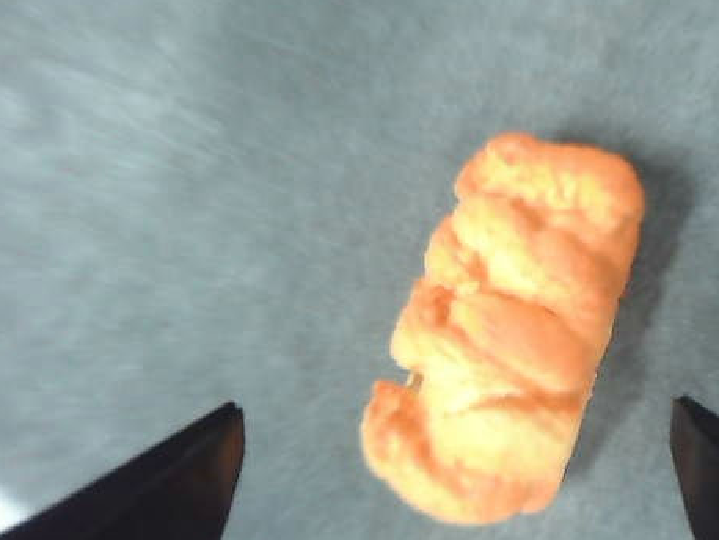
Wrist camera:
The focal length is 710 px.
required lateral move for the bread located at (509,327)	Right.
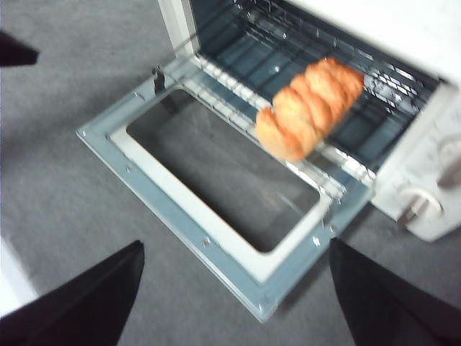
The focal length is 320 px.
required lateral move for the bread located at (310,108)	Right.
